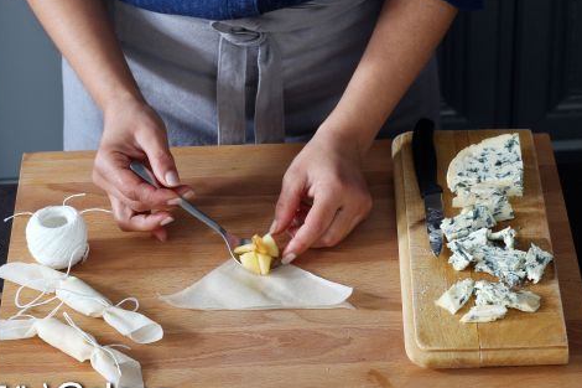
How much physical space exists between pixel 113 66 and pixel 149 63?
147mm

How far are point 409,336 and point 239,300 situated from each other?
7.5 inches

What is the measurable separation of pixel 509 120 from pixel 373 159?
113cm

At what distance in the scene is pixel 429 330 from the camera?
1.08m

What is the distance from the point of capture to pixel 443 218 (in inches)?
48.0

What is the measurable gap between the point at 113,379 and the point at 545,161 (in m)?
0.62

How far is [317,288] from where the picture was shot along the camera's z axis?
3.84ft

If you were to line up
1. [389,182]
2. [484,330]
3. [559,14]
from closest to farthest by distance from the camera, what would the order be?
[484,330], [389,182], [559,14]

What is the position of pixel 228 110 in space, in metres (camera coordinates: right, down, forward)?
(-0.08, -0.11, 1.46)

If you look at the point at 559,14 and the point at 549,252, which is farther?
the point at 559,14

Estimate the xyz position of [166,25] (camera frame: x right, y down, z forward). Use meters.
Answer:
(-0.17, -0.22, 1.43)

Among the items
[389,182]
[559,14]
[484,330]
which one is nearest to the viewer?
[484,330]

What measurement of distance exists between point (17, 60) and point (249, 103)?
990 mm

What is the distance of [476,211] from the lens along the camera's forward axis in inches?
47.5

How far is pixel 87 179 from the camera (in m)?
1.35

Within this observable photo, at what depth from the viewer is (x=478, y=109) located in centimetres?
240

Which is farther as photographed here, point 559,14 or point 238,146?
point 559,14

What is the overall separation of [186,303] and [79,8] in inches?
17.4

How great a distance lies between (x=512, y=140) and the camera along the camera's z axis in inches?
51.4

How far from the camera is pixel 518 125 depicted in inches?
95.3

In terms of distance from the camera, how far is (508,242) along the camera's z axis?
1173 mm

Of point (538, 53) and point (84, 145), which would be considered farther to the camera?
point (538, 53)

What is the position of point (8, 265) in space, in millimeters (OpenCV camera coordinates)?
(-316, 80, 1205)
